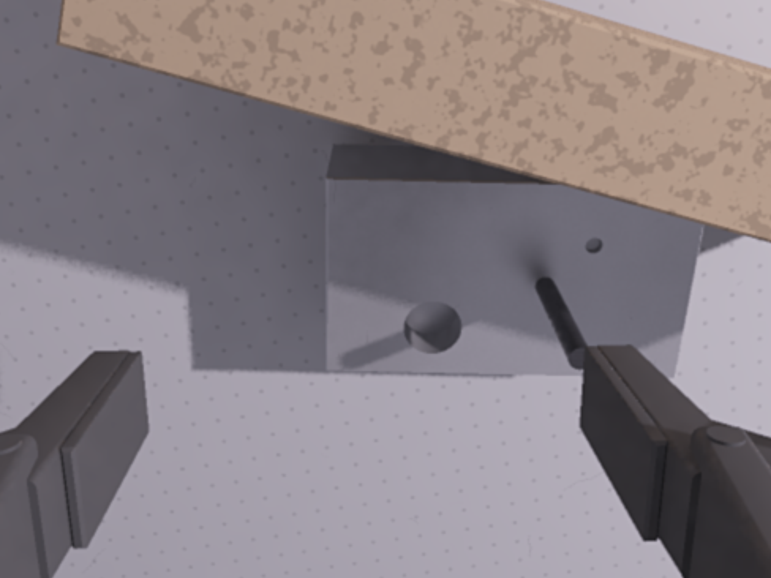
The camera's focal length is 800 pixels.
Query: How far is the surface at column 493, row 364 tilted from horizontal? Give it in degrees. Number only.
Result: 0
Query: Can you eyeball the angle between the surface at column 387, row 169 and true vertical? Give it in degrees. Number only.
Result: 0
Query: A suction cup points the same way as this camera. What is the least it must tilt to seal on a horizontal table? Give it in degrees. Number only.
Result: 24
